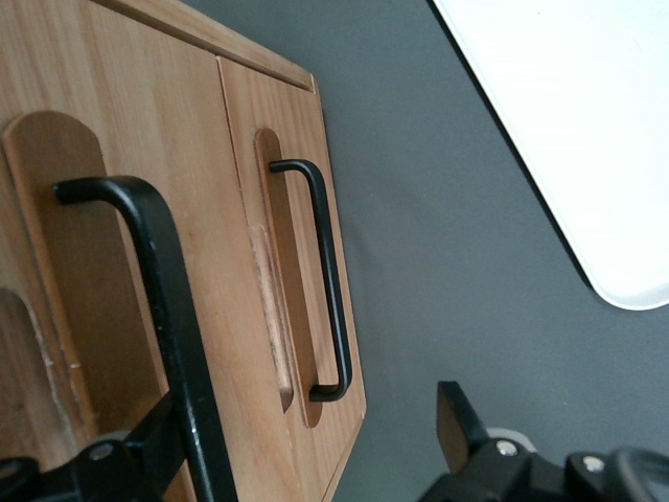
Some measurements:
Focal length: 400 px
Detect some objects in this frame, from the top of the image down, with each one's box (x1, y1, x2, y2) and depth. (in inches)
wooden cabinet: [0, 0, 365, 501], 7.1 in
white tray: [434, 0, 669, 310], 12.3 in

